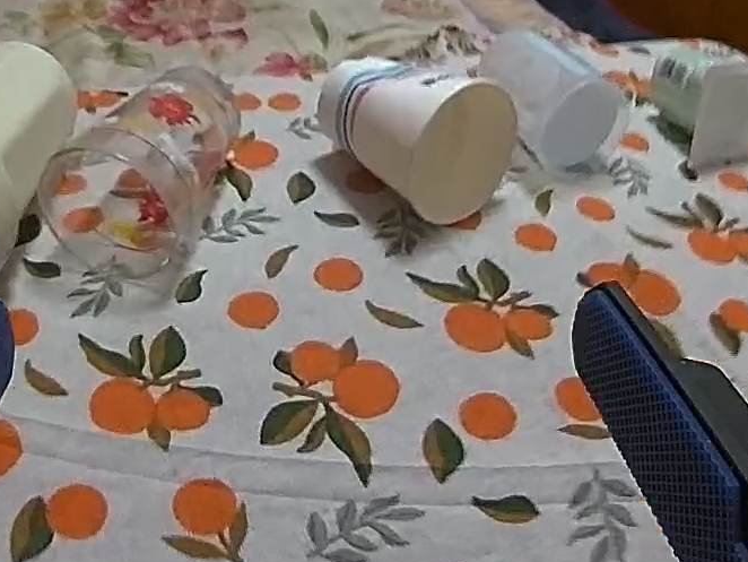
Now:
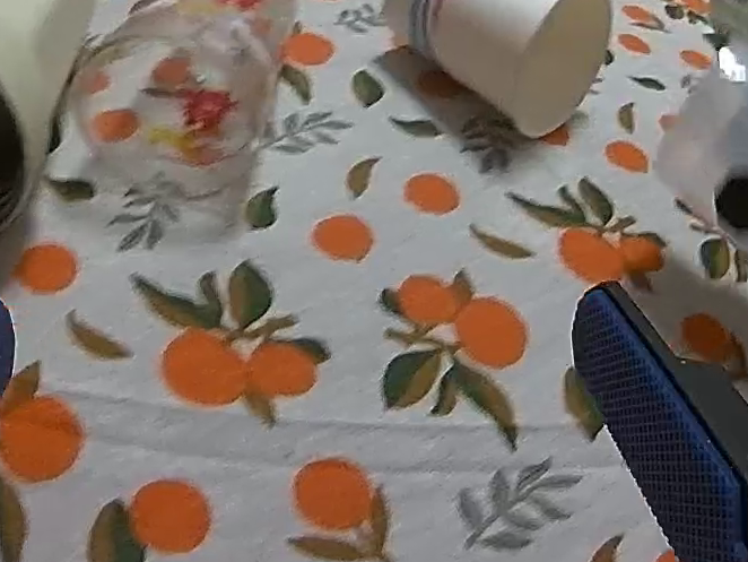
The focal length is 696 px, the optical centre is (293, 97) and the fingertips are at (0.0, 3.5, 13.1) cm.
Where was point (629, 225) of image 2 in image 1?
[522, 299]
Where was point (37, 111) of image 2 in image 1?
[7, 209]
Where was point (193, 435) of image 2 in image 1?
[104, 454]
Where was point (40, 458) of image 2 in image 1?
out of view
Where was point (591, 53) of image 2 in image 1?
[499, 146]
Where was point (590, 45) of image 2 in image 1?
[496, 139]
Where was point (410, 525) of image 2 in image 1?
[263, 536]
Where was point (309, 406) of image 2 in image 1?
[198, 438]
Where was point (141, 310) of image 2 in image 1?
[81, 361]
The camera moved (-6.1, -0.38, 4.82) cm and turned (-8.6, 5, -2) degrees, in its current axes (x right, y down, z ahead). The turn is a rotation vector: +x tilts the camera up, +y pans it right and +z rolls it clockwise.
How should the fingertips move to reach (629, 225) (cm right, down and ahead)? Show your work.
In image 1: (522, 299)
Lens distortion: too large to triangulate
Depth ≈ 24.6 cm
Right of the camera ≈ 13.1 cm
Down from the camera ≈ 5.0 cm
Offset = (right, down, depth) − fingertips = (13.1, 5.0, 24.6) − (0.0, 3.5, 13.1) = (13.1, 1.5, 11.5) cm
Is that point where the fingertips would close? no
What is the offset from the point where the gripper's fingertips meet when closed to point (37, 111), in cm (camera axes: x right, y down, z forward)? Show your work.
In image 1: (7, 209)
Lens distortion: too large to triangulate
Depth ≈ 20.7 cm
Right of the camera ≈ -8.0 cm
Down from the camera ≈ 0.4 cm
Offset = (right, down, depth) − fingertips = (-8.0, 0.4, 20.7) − (0.0, 3.5, 13.1) = (-8.0, -3.1, 7.6) cm
Is that point where the fingertips would close? no
